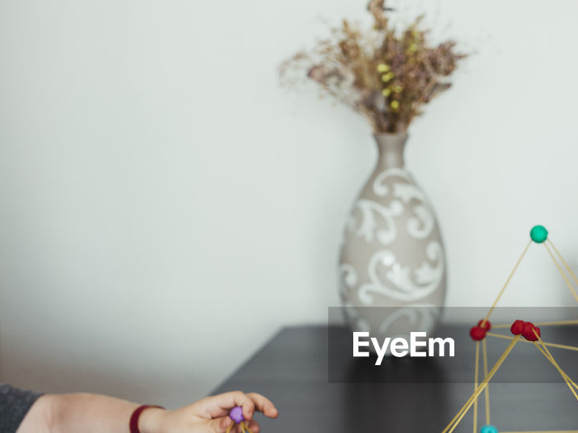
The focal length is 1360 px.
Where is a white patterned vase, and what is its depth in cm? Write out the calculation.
Location: (393, 251)
Edge pixels: (390, 136), (393, 334)
Apparent size = sqrt((393 - 390)^2 + (334 - 136)^2) = 198 px
Physical size ≈ 23.8 cm
Distance = focal length * physical size / apparent size = 1360 * 23.8 / 198 = 163.5 cm
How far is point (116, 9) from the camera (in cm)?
178.0
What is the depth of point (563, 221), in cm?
181.1
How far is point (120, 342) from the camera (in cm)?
189.0
